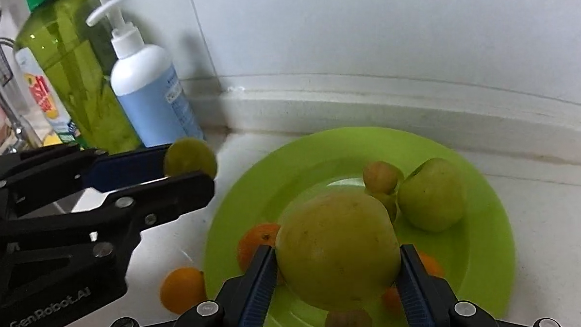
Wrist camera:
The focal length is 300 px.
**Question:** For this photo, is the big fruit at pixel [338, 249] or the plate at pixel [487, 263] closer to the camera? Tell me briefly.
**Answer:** Should be the big fruit.

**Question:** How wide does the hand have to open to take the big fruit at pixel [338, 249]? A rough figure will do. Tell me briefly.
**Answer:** Something like 4 centimetres.

